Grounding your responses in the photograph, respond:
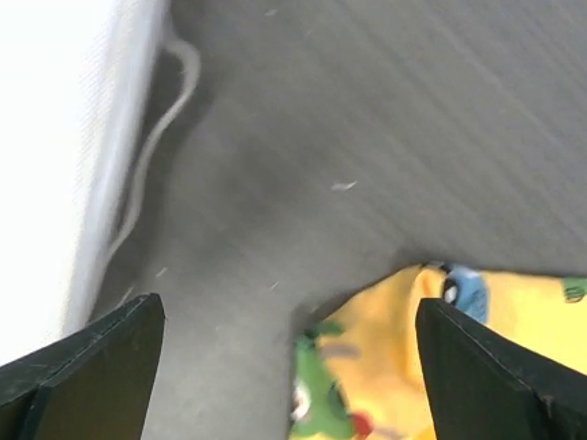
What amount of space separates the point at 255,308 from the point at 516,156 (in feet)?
0.588

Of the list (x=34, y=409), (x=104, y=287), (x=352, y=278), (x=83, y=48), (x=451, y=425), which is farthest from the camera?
(x=352, y=278)

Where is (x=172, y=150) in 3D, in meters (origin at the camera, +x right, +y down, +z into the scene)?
(-0.065, -0.037, 0.290)

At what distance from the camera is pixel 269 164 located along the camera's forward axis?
0.980 feet

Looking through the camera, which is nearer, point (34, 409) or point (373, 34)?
point (34, 409)

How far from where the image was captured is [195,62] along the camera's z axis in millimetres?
290

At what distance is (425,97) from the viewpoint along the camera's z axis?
311 mm

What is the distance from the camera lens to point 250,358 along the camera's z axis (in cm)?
30.2

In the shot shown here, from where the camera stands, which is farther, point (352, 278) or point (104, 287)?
point (352, 278)

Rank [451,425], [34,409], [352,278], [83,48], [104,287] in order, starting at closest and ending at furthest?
1. [34,409]
2. [451,425]
3. [83,48]
4. [104,287]
5. [352,278]

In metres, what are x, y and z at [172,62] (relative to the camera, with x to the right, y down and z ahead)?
(-0.064, -0.083, 0.288)

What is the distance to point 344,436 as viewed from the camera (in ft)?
0.961

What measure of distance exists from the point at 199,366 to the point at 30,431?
0.746 feet

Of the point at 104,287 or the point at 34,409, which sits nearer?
the point at 34,409

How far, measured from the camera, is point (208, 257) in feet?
0.970

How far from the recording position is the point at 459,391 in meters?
0.112

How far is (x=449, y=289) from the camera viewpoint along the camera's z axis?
0.291 metres

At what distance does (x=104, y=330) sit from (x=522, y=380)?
83 mm

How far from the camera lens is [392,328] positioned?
0.946ft

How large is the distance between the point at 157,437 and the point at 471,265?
208 millimetres

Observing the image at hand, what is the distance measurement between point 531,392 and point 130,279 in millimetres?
244

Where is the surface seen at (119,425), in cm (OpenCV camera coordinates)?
(-3.8, 4.5, 11.4)

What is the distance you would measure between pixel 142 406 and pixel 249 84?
0.664ft
